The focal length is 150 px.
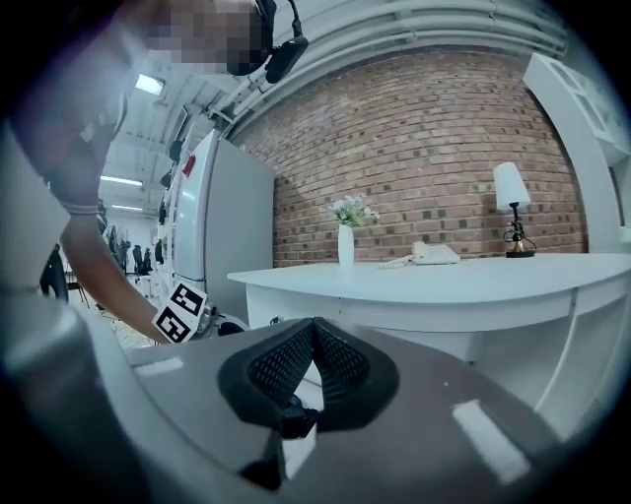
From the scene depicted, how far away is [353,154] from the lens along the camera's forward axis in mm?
830

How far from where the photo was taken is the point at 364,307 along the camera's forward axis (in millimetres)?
272

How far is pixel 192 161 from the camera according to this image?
68.4 cm

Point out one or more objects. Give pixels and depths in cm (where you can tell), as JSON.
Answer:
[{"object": "telephone", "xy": [433, 255], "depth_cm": 47.3}, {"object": "lamp", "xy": [512, 202]}, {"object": "vase", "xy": [345, 241], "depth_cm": 66.8}]

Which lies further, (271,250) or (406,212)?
(271,250)

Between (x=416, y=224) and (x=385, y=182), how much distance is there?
0.284 metres

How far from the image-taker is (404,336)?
231mm

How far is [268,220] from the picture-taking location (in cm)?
104.4

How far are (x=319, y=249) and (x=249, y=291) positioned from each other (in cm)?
56.1

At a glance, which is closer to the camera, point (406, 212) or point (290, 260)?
point (406, 212)

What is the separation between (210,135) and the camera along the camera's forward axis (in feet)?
2.036

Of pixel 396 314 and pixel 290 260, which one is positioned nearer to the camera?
pixel 396 314

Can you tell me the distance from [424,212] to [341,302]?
668mm

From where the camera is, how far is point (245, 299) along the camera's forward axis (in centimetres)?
83.1

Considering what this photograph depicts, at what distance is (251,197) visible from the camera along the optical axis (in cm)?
90.2

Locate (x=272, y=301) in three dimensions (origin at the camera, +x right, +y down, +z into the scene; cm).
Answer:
(-12.5, 14.7, 39.3)

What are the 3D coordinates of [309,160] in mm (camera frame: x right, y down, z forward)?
(-61, -649, 1001)

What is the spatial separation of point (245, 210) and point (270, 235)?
0.273 metres
